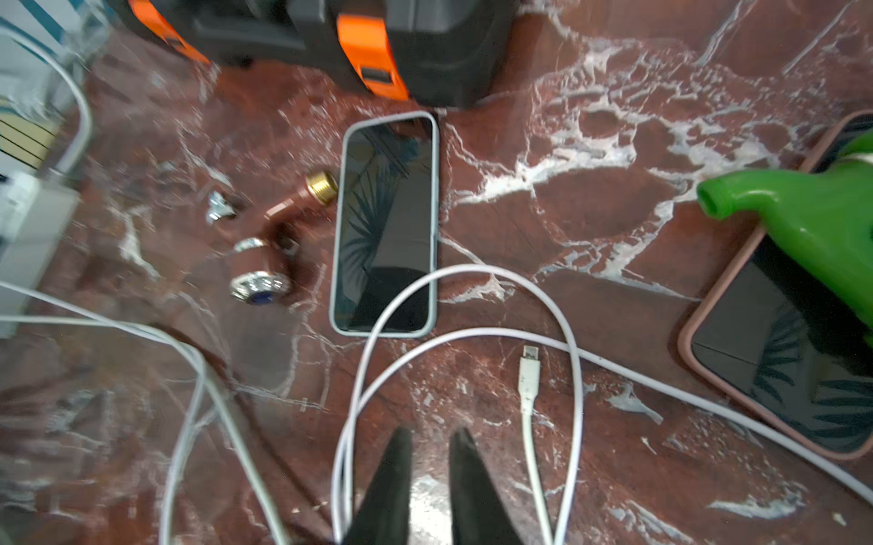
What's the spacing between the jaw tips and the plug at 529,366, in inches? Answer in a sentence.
Measured from the fingertips, the plug at 529,366 is 3.9 inches away.

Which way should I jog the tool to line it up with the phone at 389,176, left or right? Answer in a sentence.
The side of the gripper that the phone at 389,176 is on is the left.

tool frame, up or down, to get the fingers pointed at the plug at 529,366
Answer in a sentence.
In the gripper frame, the vertical direction toward the plug at 529,366 is down.

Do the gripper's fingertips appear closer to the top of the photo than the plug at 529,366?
No.

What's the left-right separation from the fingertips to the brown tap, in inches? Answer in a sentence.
Laterally, the brown tap lies away from the gripper tips by 4.6 inches to the left.

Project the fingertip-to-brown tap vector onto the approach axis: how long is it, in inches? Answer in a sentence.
In the pointing direction, the distance still to close between the jaws and the brown tap is 4.9 inches.

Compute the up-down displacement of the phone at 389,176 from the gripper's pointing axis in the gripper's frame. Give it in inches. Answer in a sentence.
Relative to where the jaws point in the wrist view, the phone at 389,176 is 1.7 inches up.

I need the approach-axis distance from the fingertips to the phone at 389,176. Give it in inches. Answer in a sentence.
Along the tool axis, the phone at 389,176 sits beyond the tool tip by 6.5 inches.

